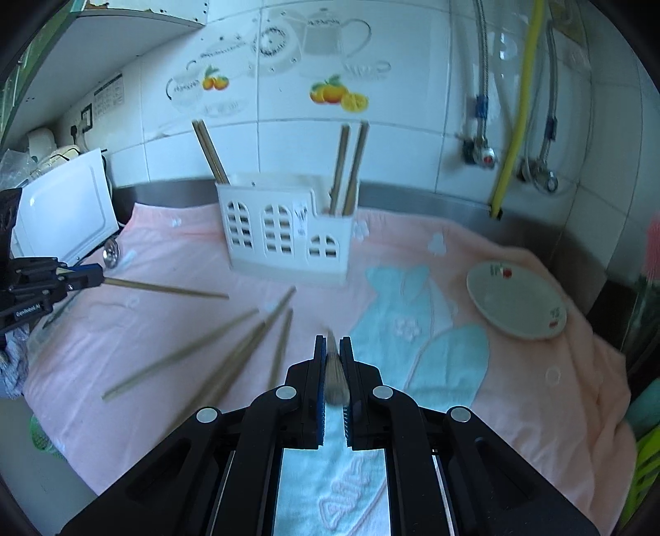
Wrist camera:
Operator: Am I right that pixel (283,433) is closer to the camera than pixel (154,114), or not?
Robot: yes
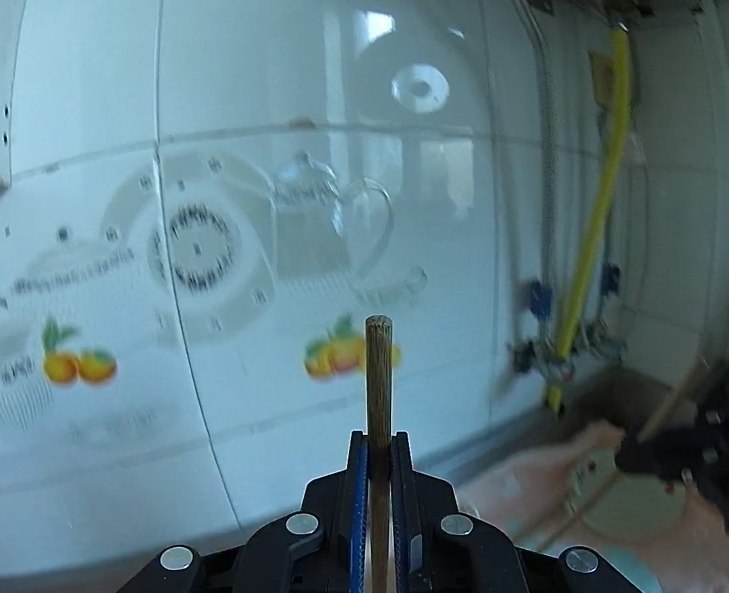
Operator: Am I right that pixel (665,149) is closer to the camera than pixel (486,62), or not?
Robot: no
